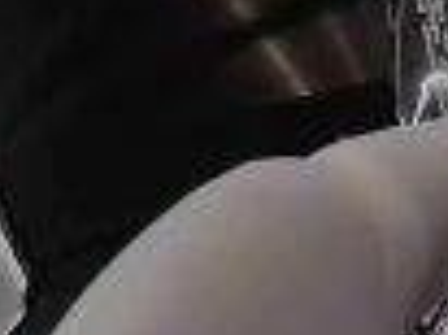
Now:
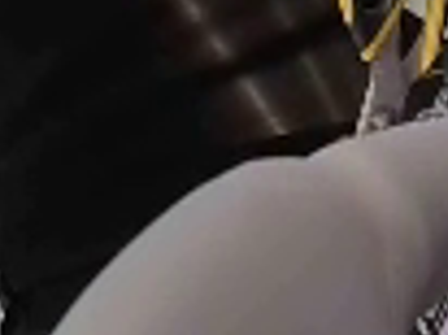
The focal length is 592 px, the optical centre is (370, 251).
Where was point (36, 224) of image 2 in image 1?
[58, 191]
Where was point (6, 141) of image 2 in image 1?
[26, 109]
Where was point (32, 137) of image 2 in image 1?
[52, 104]
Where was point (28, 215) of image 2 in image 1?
[50, 183]
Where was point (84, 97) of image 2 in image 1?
[104, 63]
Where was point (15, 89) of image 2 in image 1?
[34, 56]
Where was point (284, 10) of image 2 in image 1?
out of view
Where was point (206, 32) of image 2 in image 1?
out of view
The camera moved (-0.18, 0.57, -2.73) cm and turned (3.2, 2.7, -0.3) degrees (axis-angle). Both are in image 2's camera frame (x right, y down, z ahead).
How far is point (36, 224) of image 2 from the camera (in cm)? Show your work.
In image 1: (58, 191)
Lens distortion: too large to triangulate
Estimated depth ≈ 140.0 cm
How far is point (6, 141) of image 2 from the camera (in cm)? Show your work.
In image 1: (26, 109)
Lens distortion: too large to triangulate
Estimated depth ≈ 130.5 cm
